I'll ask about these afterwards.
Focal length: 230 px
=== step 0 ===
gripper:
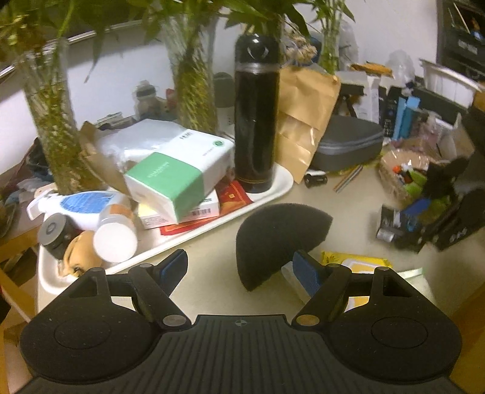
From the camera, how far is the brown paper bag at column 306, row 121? The brown paper bag at column 306, row 121 lies at roughly 36.4 cm from the camera.
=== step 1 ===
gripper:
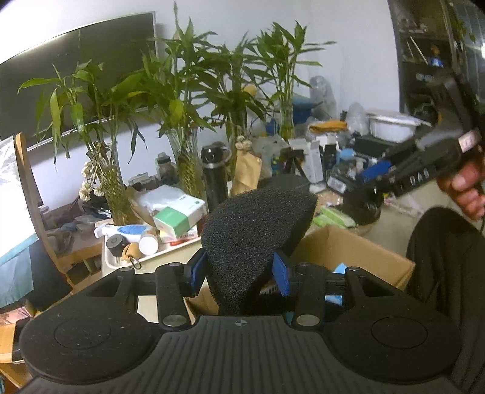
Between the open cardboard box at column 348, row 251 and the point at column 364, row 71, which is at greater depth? Measured from the camera, the farther of the open cardboard box at column 348, row 251 and the point at column 364, row 71 is the point at column 364, row 71.
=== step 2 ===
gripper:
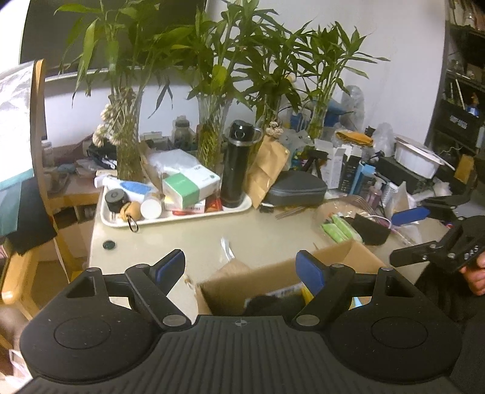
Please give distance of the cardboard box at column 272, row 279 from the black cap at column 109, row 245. Going straight from the cardboard box at column 272, row 279 to the black cap at column 109, row 245 covers 38.5 cm.
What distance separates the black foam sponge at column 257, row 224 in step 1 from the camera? The black foam sponge at column 257, row 224 in step 1 has a depth from the camera of 15.5 cm.
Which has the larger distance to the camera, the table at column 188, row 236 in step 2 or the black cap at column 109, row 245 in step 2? Measured from the camera, the farther of the table at column 188, row 236 in step 2 and the black cap at column 109, row 245 in step 2 is the table.
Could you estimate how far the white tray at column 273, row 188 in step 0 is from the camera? The estimated depth of the white tray at column 273, row 188 in step 0 from the camera is 37.4 cm.
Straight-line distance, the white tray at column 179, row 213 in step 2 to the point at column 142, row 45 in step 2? The straight-line distance between the white tray at column 179, row 213 in step 2 and the point at column 142, row 45 in step 2 is 45.4 cm.
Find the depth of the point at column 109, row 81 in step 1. Seen from the camera, the point at column 109, row 81 in step 1 lies at a depth of 83.9 cm.
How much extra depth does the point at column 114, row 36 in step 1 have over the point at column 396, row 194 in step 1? The camera's distance to the point at column 114, row 36 in step 1 is greater than its distance to the point at column 396, row 194 in step 1 by 57.1 cm.
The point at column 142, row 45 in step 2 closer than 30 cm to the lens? no
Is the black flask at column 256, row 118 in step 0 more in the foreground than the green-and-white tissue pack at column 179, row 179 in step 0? no
